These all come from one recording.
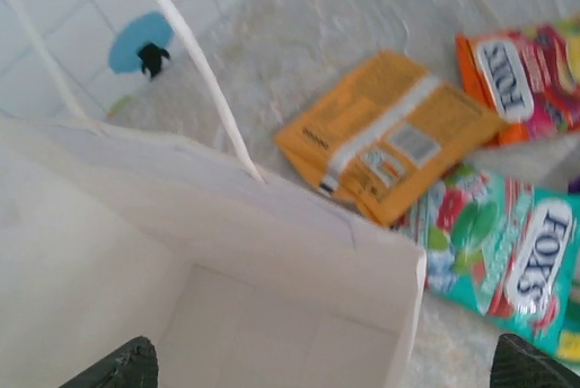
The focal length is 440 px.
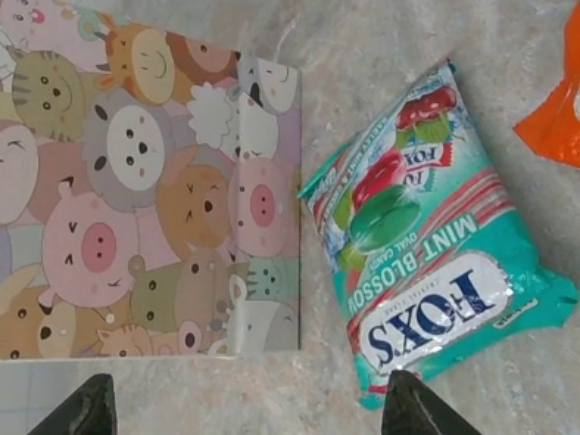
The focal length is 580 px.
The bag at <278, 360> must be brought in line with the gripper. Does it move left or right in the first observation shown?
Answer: right
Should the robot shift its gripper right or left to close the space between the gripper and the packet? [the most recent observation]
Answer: right
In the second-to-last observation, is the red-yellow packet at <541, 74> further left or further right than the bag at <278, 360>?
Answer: right
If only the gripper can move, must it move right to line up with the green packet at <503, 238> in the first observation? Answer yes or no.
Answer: yes
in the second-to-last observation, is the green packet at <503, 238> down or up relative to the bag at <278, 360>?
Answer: up
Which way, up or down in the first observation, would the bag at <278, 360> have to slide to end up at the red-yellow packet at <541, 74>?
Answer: up
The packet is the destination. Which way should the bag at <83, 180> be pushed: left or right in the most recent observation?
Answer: right
